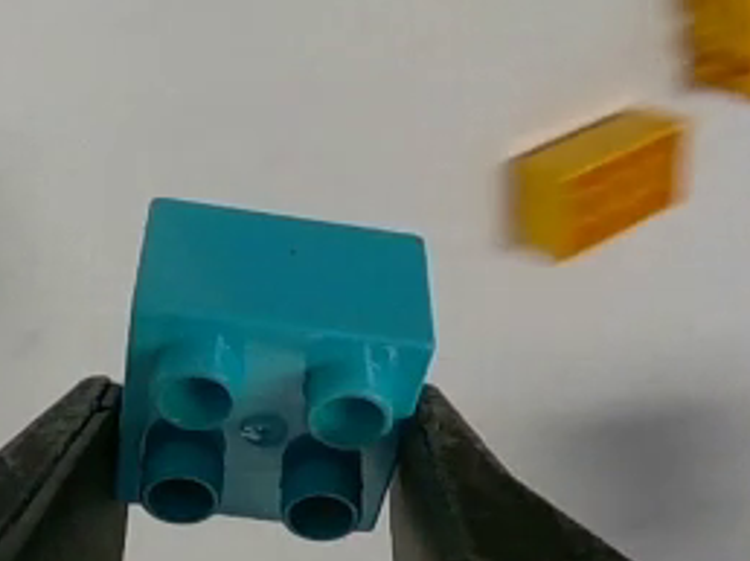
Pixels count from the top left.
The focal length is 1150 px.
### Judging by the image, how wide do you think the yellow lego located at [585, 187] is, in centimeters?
3.7 centimeters

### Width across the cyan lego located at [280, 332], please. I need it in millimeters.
33 millimeters

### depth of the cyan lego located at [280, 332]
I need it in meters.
0.124 meters

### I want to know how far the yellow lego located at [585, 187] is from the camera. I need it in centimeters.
36.8 centimeters

